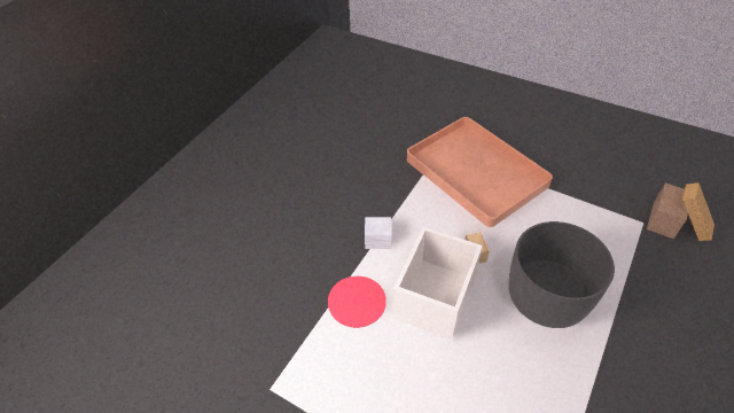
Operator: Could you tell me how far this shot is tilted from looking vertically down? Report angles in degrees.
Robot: 41 deg
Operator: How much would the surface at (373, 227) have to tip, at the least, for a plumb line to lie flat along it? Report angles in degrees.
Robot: 90 deg
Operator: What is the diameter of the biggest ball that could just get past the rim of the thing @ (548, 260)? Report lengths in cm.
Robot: 14.3 cm
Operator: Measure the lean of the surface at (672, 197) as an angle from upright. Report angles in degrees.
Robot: 90 deg
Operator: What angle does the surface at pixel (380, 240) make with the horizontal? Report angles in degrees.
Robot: 87 deg
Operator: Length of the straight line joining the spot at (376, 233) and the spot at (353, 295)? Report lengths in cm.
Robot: 11.8 cm
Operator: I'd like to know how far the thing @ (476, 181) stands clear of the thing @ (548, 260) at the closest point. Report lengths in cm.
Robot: 9.1 cm
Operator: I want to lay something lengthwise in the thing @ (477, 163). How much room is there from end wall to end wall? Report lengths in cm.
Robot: 24.1 cm
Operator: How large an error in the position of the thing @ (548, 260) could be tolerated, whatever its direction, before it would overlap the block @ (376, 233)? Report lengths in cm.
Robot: 21.0 cm
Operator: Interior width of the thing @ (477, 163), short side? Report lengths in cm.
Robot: 17.4 cm
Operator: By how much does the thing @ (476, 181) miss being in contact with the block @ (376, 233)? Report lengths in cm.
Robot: 14.8 cm
